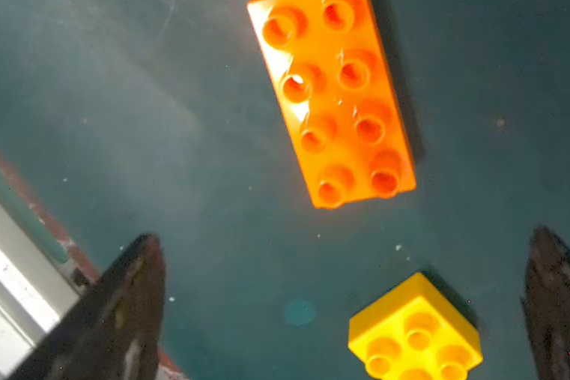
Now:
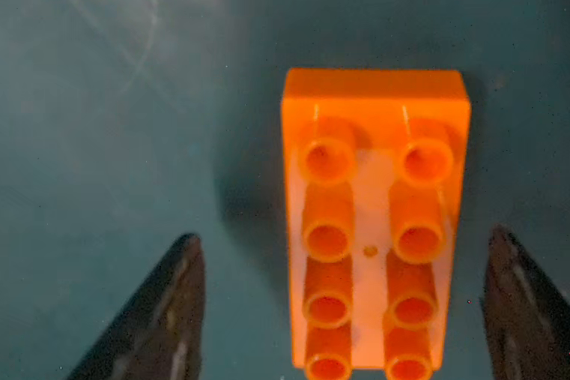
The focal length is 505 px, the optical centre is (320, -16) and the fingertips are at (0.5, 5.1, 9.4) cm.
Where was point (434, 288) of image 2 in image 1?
[376, 110]
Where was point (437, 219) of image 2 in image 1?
[359, 56]
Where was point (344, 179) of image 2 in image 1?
[292, 42]
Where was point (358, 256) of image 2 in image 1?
[317, 96]
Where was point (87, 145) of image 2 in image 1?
[152, 67]
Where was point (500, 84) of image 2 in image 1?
out of view
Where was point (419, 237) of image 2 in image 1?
[351, 71]
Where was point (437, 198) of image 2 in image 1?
[353, 40]
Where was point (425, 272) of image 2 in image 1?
[365, 97]
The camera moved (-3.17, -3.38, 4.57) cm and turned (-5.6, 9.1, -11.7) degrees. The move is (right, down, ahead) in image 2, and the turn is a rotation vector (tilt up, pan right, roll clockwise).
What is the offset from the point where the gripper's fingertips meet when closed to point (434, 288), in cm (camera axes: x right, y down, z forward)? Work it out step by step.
In image 1: (376, 110)
Lens distortion: small
With the camera's turn undone = (376, 110) rotated by (5.6, -9.1, 11.7) degrees = (275, 59)
Parallax in y = 59 - 288 = -229 px
Pixels from centre = 59 - (-16) = 75 px
Depth = (focal length * move down - pixels from centre * move ahead) / parallax = (505 * (-3.38) - 75 * 4.57) / (-229) = (-1706.9 - 342.75) / (-229) = -2049.65 / (-229) = 9.0 cm
Right of the camera ≈ 2.0 cm
Down from the camera ≈ 5.0 cm
From the fingertips = (right, down, depth) - fingertips = (2.0, 5.0, 9.0) - (0.5, 5.1, 9.4) = (1.5, -0.1, -0.4) cm
Would closing now pinch that exact spot? yes
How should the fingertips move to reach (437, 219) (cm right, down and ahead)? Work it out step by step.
In image 1: (359, 56)
Lens distortion: small
With the camera's turn undone = (359, 56) rotated by (5.6, -9.1, 11.7) degrees = (269, 5)
Parallax in y = 5 - 219 = -214 px
Pixels from centre = 5 - (-16) = 21 px
Depth = (focal length * move down - pixels from centre * move ahead) / parallax = (505 * (-3.38) - 21 * 4.57) / (-214) = (-1706.9 - 95.97) / (-214) = -1802.87 / (-214) = 8.4 cm
Right of the camera ≈ 2.0 cm
Down from the camera ≈ 3.7 cm
From the fingertips = (right, down, depth) - fingertips = (2.0, 3.7, 8.4) - (0.5, 5.1, 9.4) = (1.5, -1.4, -1.0) cm
Would closing now pinch that exact spot? maybe
